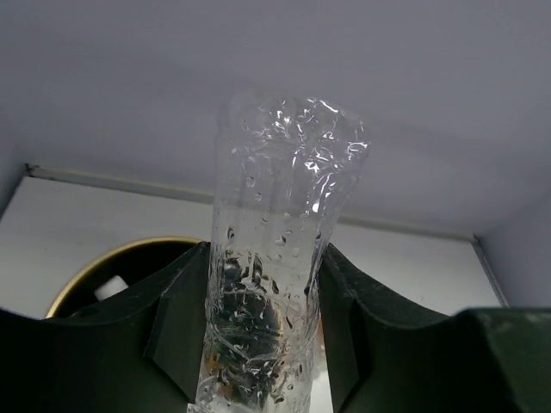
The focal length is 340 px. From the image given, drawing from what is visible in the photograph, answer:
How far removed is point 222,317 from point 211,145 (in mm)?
552

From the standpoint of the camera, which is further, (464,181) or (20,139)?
(464,181)

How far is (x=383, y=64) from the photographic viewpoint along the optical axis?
1.777 feet

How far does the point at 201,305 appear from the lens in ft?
0.389

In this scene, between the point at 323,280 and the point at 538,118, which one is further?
the point at 538,118

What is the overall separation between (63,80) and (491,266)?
109.6 centimetres

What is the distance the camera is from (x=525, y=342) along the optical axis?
3.1 centimetres

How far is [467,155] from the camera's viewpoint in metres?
0.712

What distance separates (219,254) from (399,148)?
628mm

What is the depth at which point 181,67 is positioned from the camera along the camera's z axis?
0.525 metres

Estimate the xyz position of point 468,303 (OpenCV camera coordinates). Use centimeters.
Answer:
(46.2, 22.3, 80.8)

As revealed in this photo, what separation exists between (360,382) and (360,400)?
1.1cm

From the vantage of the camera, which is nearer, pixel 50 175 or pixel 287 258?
pixel 287 258

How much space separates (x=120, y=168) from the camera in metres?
0.683

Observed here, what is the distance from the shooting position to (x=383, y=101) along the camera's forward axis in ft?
1.960

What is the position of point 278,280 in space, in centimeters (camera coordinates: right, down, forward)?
(0.0, 2.9, 14.2)

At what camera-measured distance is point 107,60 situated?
50.9 centimetres
